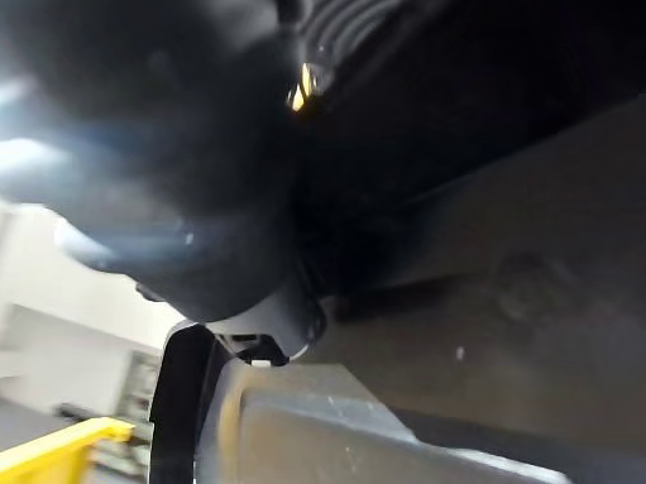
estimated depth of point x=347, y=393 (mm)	139
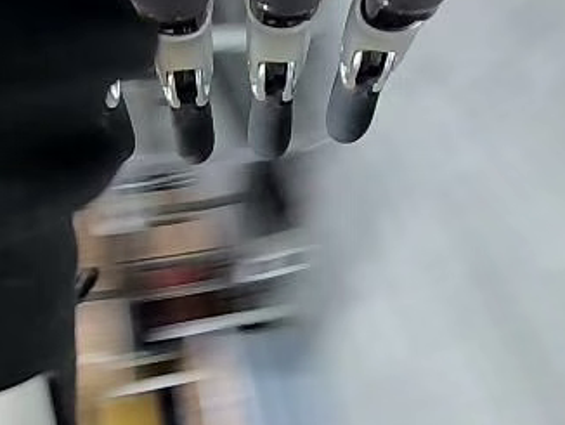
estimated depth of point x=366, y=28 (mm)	128
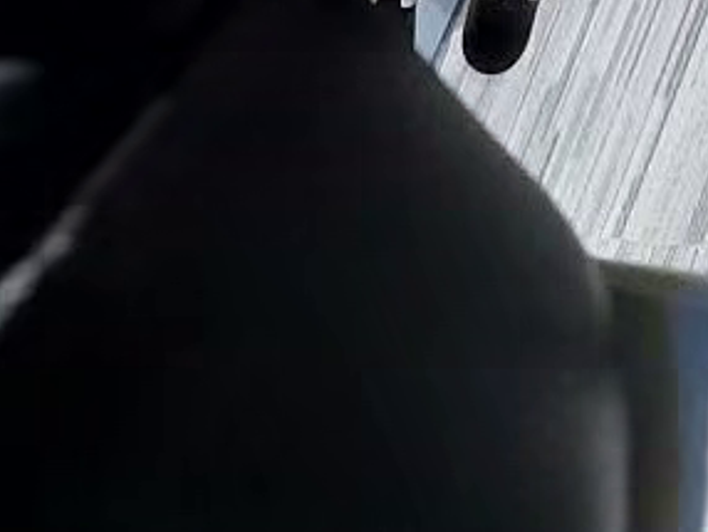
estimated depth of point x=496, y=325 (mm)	66
